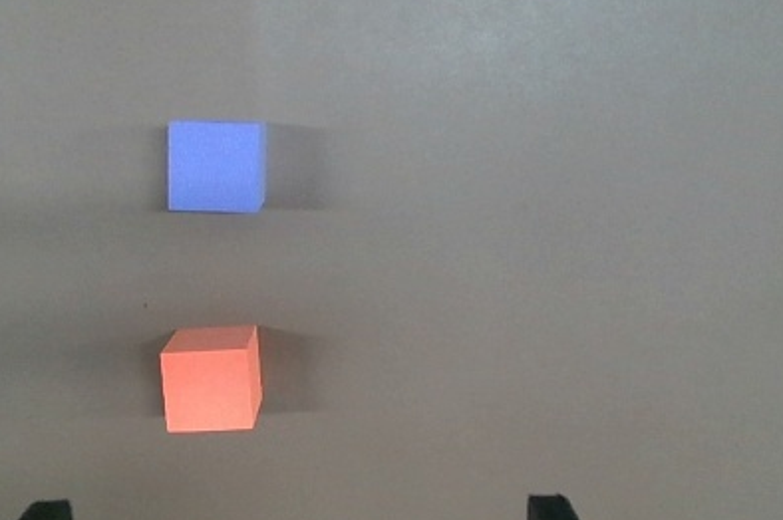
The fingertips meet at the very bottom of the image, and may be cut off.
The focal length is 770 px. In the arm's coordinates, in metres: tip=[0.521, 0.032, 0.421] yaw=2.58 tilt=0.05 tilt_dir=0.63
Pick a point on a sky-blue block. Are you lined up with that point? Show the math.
Sky-blue block: pixel (217, 163)
Spot straight below the gripper: (342, 220)
Offset right in the image: about -0.081 m
Offset up in the image: about 0.048 m
Image right, in the arm's axes = (cos(yaw), sin(yaw)) = (cos(2.58), sin(2.58)) = (-0.846, 0.533)
Image up, in the arm's axes = (-sin(yaw), cos(yaw)) = (-0.533, -0.846)
Move = offset right * image right + offset up * image up = -0.081 * (-0.846, 0.533) + 0.048 * (-0.533, -0.846) = (0.043, -0.084) m
Target = tip + move = (0.521, 0.032) + (0.043, -0.084) = (0.564, -0.052) m
Length of the move = sqrt(0.043^2 + (-0.084)^2) = 0.094 m
Lined up (within 0.02 m)? 0.094 >= 0.02, so no
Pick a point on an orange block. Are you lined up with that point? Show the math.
Orange block: pixel (213, 391)
Spot straight below the gripper: (342, 220)
Offset right in the image: about -0.091 m
Offset up in the image: about -0.113 m
Image right, in the arm's axes = (cos(yaw), sin(yaw)) = (cos(2.58), sin(2.58)) = (-0.846, 0.533)
Image up, in the arm's axes = (-sin(yaw), cos(yaw)) = (-0.533, -0.846)
Move = offset right * image right + offset up * image up = -0.091 * (-0.846, 0.533) + (-0.113) * (-0.533, -0.846) = (0.137, 0.047) m
Target = tip + move = (0.521, 0.032) + (0.137, 0.047) = (0.658, 0.079) m
Length of the move = sqrt(0.137^2 + 0.047^2) = 0.145 m
Lined up (within 0.02 m)? 0.145 >= 0.02, so no
